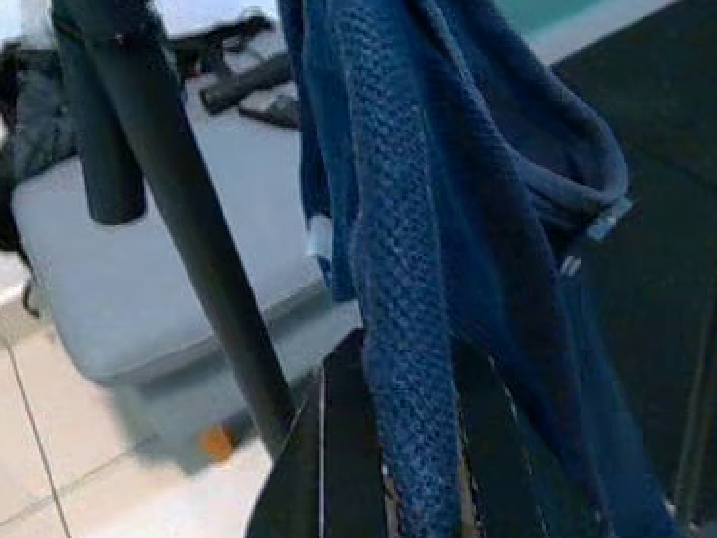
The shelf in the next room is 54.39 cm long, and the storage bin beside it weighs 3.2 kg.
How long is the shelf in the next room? The shelf in the next room is 54.39 cm long.
How far off is the navy fabric seen at (391, 278) from whoever took this picture? A rough figure will do. About 7 cm
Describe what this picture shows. A dark blue textured cloth hangs over a black gripper, with a black pole, a grey cushioned seat holding dark items, and a light tiled floor behind it.
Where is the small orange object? It is on the tiled floor, next to the base of the grey padded seat.
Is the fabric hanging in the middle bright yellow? No, it's dark blue.
